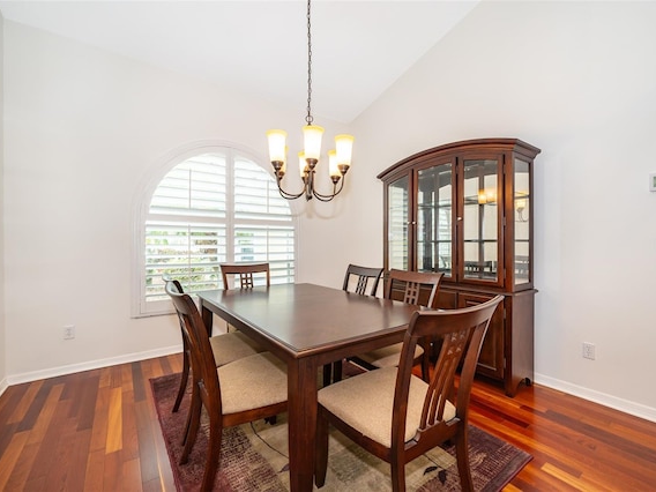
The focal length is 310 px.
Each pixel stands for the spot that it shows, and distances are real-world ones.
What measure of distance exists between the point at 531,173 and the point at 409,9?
6.05ft

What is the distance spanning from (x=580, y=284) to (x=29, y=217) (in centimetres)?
440

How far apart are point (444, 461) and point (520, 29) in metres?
3.28

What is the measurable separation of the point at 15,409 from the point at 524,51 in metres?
4.69

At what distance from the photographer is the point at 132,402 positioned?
228 cm

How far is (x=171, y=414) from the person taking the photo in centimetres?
210

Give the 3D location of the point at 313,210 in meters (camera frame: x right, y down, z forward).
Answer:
(-0.18, -0.46, 4.09)

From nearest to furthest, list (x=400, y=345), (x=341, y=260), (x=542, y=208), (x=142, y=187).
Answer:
(x=400, y=345), (x=542, y=208), (x=142, y=187), (x=341, y=260)

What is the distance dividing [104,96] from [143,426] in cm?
279

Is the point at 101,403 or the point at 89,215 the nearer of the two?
the point at 101,403

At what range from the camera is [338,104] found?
402 cm

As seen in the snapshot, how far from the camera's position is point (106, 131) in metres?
2.92

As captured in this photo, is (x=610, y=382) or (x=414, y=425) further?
(x=610, y=382)

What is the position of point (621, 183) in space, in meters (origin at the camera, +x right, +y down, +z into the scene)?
(2.03, -0.43, 2.12)

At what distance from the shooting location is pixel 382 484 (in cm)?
147

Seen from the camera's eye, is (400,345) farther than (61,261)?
No

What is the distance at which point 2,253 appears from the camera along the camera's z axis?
2.52 metres

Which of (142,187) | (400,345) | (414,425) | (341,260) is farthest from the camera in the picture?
(341,260)

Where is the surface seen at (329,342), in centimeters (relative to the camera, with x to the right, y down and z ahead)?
(1, 39, 126)

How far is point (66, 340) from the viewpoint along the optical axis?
2.78 meters

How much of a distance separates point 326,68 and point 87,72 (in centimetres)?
222

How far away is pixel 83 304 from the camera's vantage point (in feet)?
9.34

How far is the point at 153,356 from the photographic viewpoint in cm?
313
